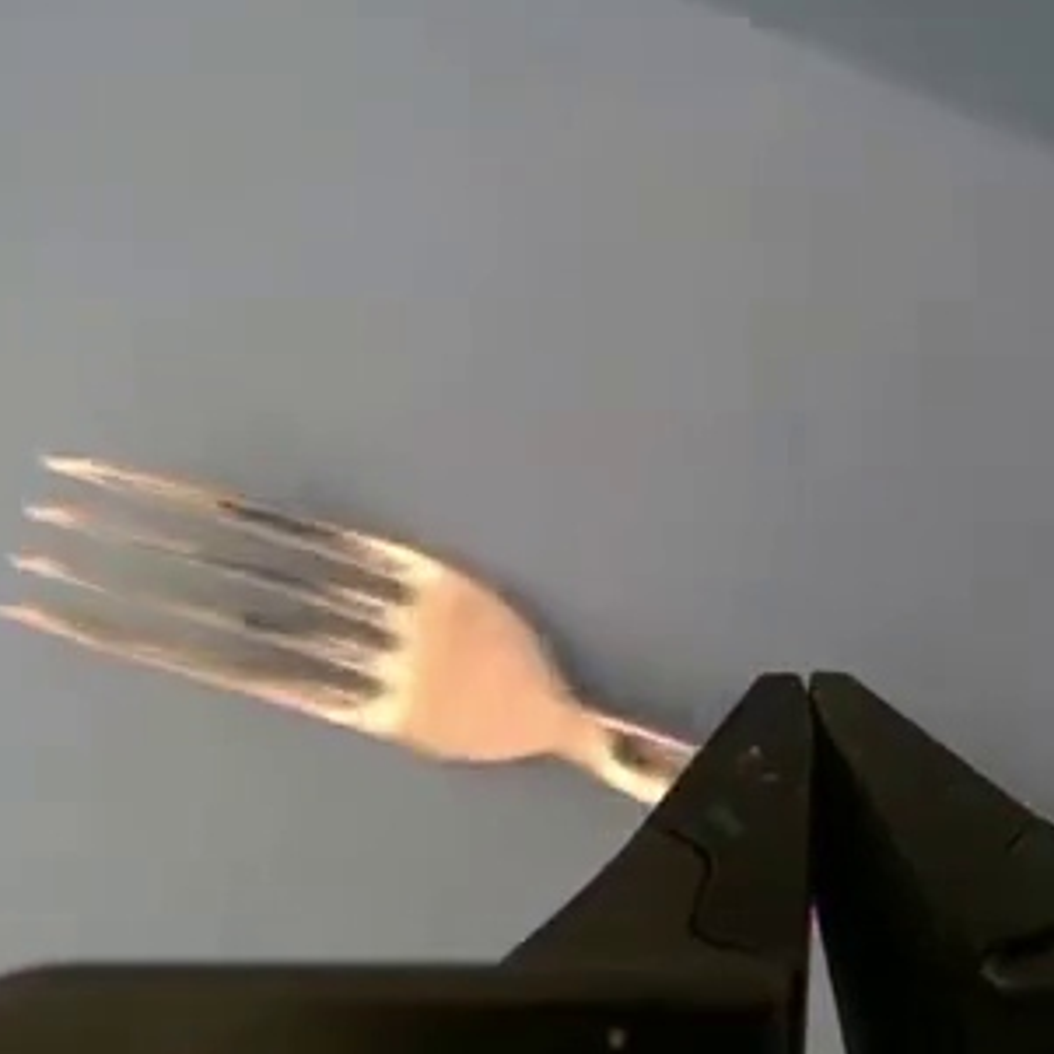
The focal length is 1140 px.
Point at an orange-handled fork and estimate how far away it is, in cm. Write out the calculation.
Pixel: (481, 670)
Opposite edges: (330, 723), (389, 539)
Size in pixels = √((389 - 330)² + (723 - 539)²) = 193 px
True size ≈ 2.6 cm
Depth = focal length × true size / size in pixels = 1140 × 2.6 / 193 = 15.4 cm
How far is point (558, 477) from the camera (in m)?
0.141
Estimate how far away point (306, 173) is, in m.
0.144
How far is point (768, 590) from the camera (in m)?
0.137
